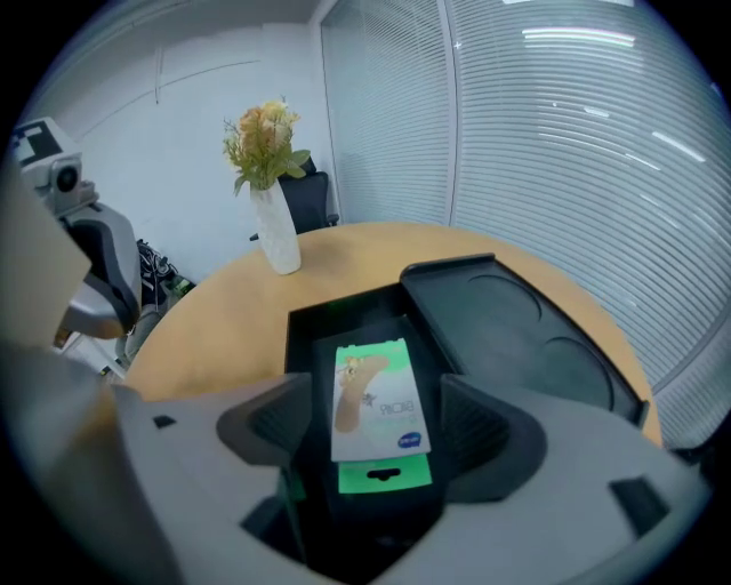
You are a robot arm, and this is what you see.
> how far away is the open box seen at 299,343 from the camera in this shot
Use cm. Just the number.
16.8
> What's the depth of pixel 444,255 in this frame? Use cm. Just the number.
37.2
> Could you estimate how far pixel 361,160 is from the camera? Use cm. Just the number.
95.2
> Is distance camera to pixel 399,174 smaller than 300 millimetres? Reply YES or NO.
NO
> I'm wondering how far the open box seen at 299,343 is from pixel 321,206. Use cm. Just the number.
141.9
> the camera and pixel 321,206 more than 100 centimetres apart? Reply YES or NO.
YES
